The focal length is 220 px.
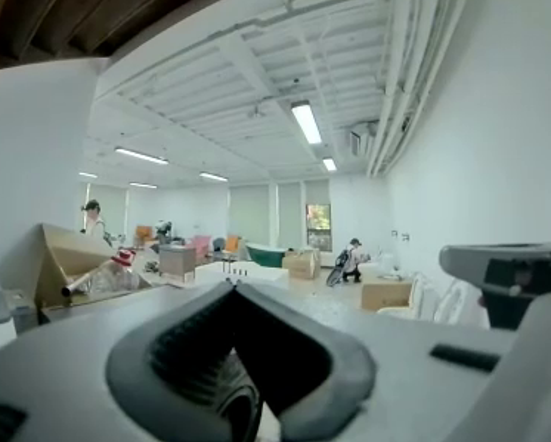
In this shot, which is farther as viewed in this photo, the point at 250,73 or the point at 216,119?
the point at 216,119

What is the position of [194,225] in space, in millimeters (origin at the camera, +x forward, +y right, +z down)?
(5904, -2220, 170)

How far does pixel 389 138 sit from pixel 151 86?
316.5 cm

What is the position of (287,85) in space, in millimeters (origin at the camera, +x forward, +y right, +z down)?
(2081, 168, -1420)

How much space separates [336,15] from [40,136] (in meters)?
2.23

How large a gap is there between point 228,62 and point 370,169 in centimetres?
410.1

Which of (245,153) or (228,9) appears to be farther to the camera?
(245,153)

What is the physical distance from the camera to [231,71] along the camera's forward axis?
1766mm

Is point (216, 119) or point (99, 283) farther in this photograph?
point (216, 119)

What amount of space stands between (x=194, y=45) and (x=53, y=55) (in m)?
0.99

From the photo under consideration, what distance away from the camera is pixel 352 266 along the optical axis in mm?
4805

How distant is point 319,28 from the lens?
51.21 inches

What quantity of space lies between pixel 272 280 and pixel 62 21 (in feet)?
11.76

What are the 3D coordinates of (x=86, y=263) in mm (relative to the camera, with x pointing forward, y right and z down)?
(1131, -1177, 333)

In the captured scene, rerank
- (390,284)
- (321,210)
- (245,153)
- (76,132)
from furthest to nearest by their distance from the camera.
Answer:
(321,210), (245,153), (390,284), (76,132)

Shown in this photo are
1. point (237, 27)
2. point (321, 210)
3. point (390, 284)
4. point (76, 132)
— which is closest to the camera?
point (237, 27)

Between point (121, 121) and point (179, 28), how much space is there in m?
2.30

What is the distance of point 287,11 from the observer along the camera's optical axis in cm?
91.8

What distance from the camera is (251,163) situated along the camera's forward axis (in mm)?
4891

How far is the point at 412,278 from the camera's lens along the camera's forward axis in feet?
8.64

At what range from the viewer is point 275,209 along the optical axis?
581.5 centimetres

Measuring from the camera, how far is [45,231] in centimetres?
96.1

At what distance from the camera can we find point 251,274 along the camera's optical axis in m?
3.50
